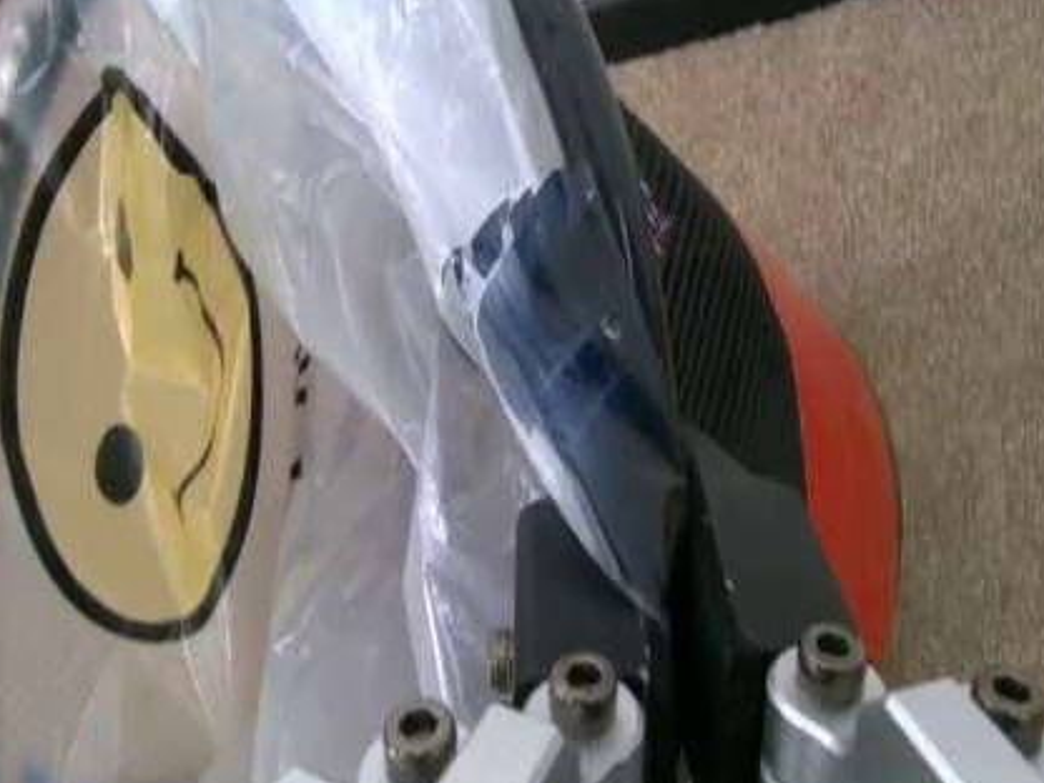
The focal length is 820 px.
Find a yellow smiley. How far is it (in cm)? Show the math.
Location: (126, 397)
Endpoints: (1, 356), (259, 356)
Span in the image = 259 - 1 = 258 px
Real span: about 6.4 cm
Distance = focal length * real span / span in the image = 820 * 6.4 / 258 = 20.3 cm
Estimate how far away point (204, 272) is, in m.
0.208
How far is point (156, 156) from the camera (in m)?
0.200
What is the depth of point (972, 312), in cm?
41.7
